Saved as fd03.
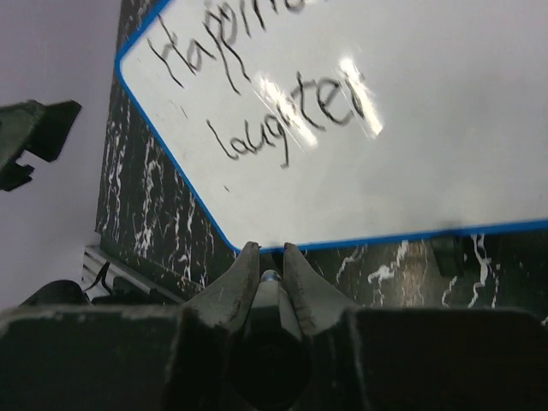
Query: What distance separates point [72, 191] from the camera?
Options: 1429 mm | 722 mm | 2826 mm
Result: 722 mm
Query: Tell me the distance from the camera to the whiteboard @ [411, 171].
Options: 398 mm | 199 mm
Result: 199 mm
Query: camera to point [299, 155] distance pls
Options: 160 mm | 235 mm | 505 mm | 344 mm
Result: 235 mm
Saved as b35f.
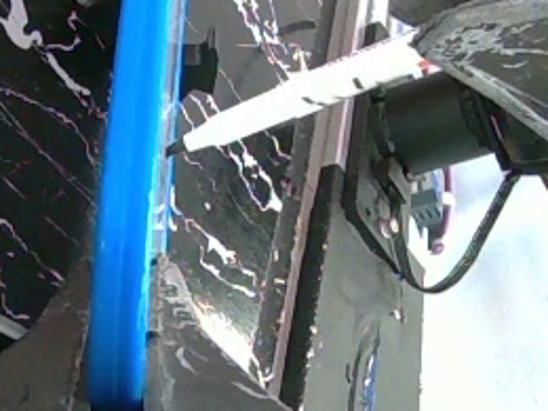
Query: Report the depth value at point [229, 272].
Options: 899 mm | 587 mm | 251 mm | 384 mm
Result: 384 mm
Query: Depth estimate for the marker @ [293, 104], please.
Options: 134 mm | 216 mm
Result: 216 mm
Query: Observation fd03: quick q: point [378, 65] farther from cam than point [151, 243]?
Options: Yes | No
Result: No
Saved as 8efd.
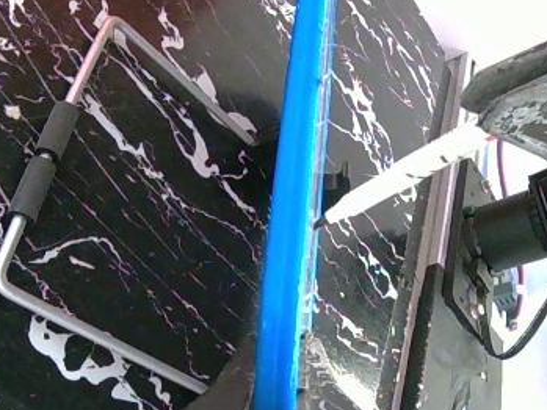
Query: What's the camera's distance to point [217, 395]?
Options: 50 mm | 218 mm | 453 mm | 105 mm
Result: 105 mm
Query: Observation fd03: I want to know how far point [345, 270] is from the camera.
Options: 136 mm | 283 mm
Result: 283 mm
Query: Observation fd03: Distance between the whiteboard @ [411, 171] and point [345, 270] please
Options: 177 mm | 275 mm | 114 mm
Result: 114 mm
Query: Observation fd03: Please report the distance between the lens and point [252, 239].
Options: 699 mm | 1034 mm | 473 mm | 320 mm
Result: 320 mm
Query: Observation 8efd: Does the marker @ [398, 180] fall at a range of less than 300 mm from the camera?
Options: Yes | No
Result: Yes
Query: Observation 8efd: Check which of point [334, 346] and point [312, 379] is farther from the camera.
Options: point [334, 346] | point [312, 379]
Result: point [334, 346]
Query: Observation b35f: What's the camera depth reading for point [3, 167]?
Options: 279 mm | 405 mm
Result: 279 mm
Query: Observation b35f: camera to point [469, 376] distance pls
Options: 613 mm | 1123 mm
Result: 613 mm
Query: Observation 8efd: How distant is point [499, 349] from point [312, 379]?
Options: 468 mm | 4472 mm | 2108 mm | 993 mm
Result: 468 mm
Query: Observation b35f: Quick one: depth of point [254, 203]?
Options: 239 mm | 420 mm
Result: 420 mm
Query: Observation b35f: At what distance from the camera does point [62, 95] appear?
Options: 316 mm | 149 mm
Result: 316 mm
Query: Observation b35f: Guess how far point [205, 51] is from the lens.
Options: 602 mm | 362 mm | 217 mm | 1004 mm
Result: 362 mm
